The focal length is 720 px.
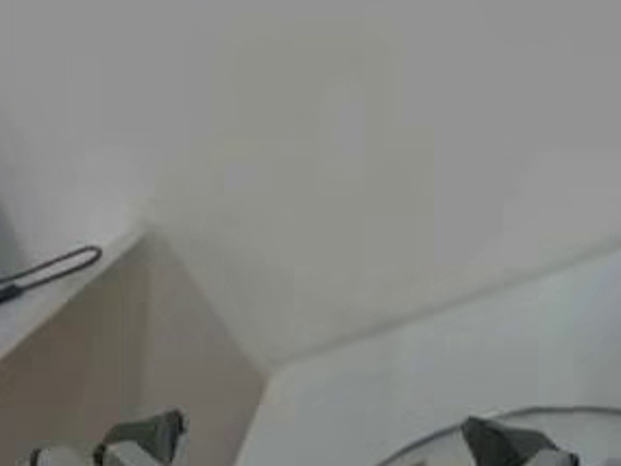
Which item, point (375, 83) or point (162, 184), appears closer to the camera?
point (375, 83)

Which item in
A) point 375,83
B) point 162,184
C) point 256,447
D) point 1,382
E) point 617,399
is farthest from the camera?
point 1,382

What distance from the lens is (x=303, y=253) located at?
2.417ft

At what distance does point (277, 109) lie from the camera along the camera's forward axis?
2.292 ft

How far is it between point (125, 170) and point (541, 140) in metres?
0.413

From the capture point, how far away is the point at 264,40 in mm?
683

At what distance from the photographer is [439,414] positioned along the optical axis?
1.798 feet

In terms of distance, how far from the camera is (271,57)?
686mm

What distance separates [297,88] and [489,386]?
0.328 m

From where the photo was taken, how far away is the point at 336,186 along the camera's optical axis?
28.01 inches

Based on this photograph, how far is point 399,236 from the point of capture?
0.714 metres

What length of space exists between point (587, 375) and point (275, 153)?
14.01 inches

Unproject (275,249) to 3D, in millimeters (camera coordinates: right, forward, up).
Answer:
(-36, 740, -17)

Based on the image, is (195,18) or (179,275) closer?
(195,18)

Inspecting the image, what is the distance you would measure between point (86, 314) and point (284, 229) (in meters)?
0.253

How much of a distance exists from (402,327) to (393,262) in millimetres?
67

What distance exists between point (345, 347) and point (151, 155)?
0.280 metres

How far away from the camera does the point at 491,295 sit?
2.296ft

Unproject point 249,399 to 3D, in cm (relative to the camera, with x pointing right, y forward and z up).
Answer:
(-6.8, 79.6, -18.6)

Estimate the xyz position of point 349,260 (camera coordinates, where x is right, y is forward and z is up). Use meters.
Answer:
(0.040, 0.731, -0.028)

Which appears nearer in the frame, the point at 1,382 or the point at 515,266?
the point at 515,266

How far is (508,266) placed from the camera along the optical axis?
0.704 m

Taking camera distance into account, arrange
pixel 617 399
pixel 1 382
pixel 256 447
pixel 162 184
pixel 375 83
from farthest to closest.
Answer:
pixel 1 382, pixel 162 184, pixel 375 83, pixel 256 447, pixel 617 399
